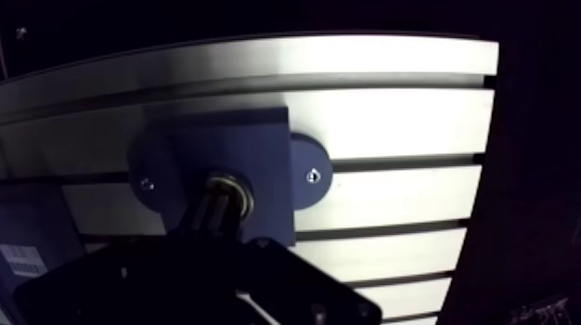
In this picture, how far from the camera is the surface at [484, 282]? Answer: 160.0 cm
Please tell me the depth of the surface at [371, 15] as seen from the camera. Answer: 16.9 cm
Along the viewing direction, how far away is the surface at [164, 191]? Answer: 18.1 cm
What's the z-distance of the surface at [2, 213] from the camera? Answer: 18.4 cm
